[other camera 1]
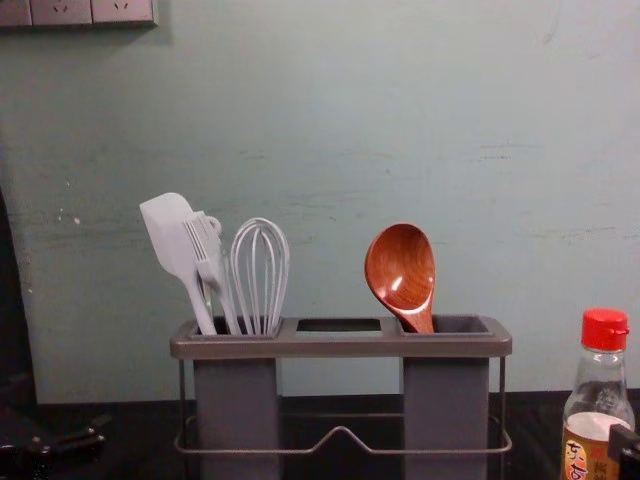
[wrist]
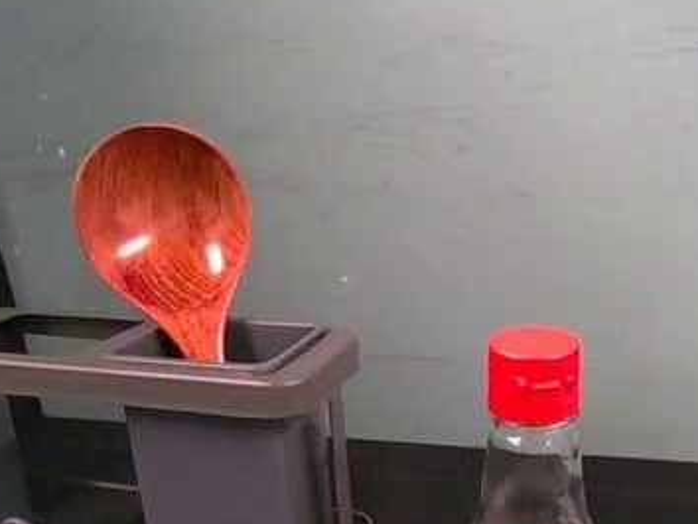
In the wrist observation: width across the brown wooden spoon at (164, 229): 2.4 inches
